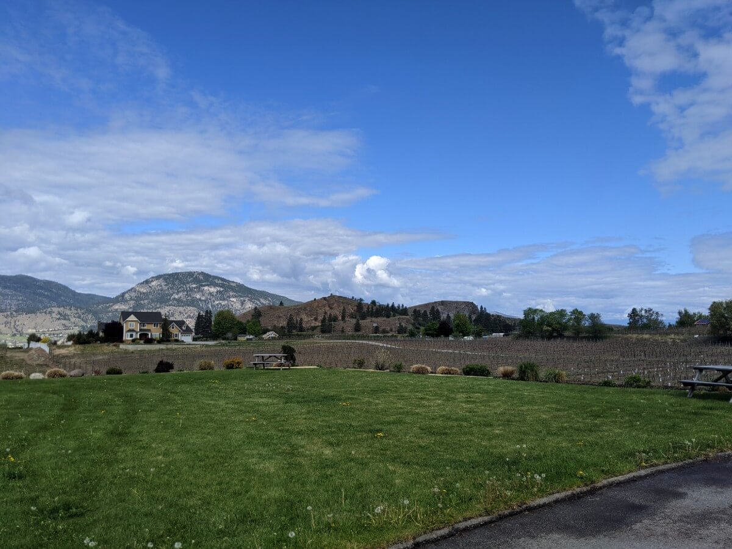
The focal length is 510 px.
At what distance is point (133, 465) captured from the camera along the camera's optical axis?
985 cm

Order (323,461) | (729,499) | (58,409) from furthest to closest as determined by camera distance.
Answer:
(58,409)
(323,461)
(729,499)

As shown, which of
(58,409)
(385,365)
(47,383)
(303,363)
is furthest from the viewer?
(303,363)

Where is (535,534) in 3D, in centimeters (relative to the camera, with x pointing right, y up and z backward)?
(221, -337, -659)

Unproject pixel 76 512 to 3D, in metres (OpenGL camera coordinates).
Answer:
(-4.25, -3.50, -7.45)

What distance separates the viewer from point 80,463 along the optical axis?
1004 centimetres

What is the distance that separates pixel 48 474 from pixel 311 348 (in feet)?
226

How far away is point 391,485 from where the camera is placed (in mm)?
8367

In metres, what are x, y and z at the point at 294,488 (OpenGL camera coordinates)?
(-1.17, -3.53, -8.34)

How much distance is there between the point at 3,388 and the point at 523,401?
23350 mm

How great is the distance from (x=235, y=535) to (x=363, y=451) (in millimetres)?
4541

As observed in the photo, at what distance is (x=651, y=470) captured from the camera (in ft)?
30.0

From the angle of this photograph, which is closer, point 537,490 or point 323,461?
point 537,490

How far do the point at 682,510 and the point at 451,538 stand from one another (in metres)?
3.54

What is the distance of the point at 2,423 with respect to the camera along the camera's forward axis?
571 inches

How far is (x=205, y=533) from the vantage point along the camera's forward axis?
6605 millimetres

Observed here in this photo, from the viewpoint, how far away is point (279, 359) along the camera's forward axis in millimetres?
42594

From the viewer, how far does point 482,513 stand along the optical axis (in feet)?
23.4

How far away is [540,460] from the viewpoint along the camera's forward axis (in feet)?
31.4

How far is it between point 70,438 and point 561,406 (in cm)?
1397

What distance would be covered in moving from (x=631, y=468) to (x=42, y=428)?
14.4 metres

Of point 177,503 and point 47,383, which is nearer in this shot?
point 177,503

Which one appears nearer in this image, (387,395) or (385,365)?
(387,395)
